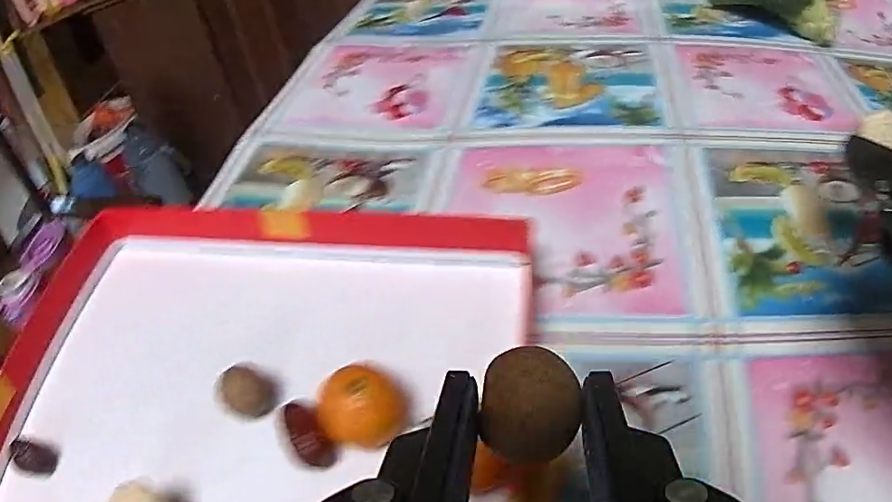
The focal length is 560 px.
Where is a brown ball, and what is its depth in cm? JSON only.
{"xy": [532, 391], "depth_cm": 11.0}
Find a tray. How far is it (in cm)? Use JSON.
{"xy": [154, 302], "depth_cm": 24.7}
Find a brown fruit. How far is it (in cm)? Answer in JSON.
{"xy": [310, 445], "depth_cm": 17.9}
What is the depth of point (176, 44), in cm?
121.3
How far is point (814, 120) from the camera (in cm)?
34.0
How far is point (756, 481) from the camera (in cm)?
18.1
